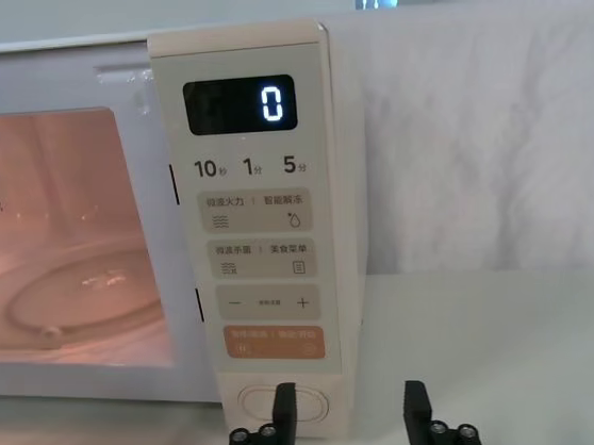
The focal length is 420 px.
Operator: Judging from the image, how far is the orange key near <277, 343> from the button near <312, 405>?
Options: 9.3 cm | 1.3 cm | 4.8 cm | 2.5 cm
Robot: 4.8 cm
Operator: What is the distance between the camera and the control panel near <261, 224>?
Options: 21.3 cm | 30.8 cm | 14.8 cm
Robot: 21.3 cm
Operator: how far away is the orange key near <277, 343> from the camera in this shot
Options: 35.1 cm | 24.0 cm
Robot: 24.0 cm
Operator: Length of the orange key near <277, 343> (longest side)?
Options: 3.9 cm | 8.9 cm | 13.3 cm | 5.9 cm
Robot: 5.9 cm
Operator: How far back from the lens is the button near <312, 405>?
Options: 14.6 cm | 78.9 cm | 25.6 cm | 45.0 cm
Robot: 25.6 cm
